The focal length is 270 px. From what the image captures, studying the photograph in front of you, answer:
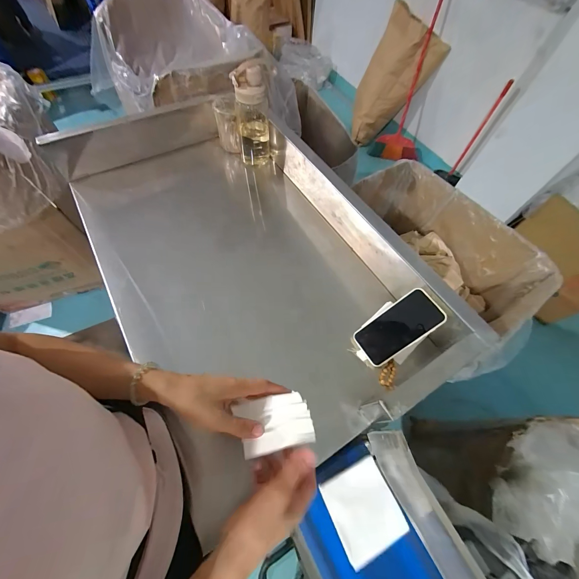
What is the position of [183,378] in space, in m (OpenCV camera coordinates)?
(-0.136, 0.115, 0.342)

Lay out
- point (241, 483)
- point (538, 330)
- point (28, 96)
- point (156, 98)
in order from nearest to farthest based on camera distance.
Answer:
1. point (241, 483)
2. point (156, 98)
3. point (28, 96)
4. point (538, 330)

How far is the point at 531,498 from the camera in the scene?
1.854 ft

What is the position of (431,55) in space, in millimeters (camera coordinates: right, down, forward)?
(851, -1404, 1600)

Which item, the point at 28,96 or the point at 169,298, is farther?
the point at 28,96

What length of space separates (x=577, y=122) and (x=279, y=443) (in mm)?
1600

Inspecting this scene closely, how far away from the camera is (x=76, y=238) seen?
1139mm

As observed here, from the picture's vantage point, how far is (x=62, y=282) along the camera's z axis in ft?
4.342

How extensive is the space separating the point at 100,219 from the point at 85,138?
19.3 centimetres

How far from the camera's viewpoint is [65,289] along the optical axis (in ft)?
4.529

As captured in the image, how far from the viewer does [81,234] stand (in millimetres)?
1137

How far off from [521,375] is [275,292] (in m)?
1.466

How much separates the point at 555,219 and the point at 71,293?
2.379 meters

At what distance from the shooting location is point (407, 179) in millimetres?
933

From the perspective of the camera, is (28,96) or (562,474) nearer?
(562,474)

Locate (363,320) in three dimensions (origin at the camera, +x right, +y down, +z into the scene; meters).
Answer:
(0.156, 0.064, 0.559)

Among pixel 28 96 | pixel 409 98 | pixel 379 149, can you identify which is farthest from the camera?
pixel 379 149

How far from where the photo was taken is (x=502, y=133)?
1223 millimetres

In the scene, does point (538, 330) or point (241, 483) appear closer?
point (241, 483)

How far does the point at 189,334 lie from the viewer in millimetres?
585

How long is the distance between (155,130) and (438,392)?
1.493 metres

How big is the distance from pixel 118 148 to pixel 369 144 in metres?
1.978

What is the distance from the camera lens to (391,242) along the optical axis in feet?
1.667
